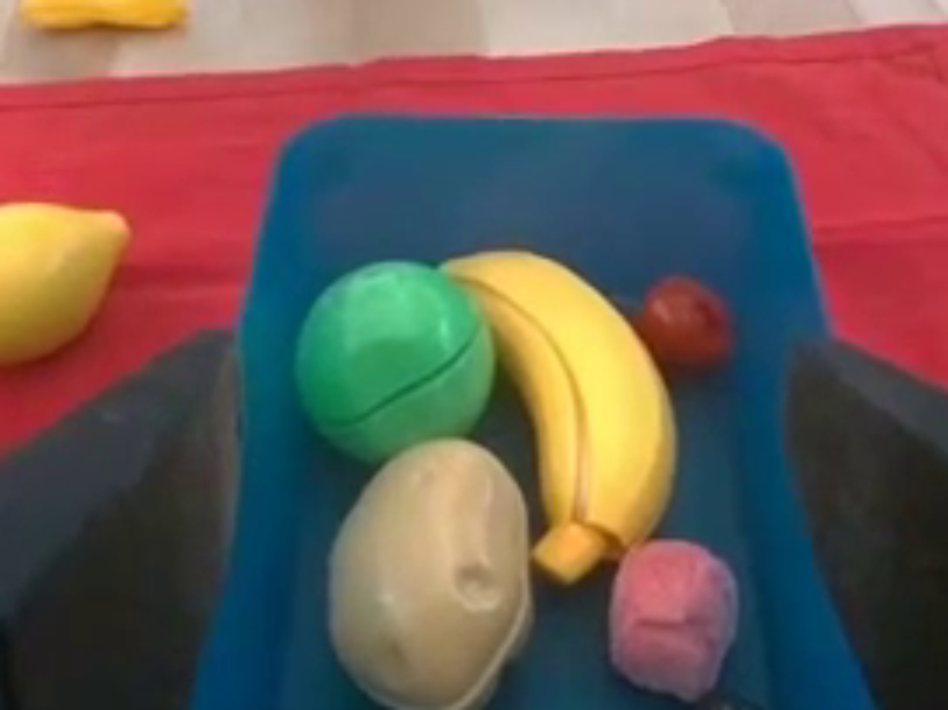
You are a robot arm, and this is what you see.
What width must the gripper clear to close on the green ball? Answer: approximately 1.8 in
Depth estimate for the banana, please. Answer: approximately 10.8 in
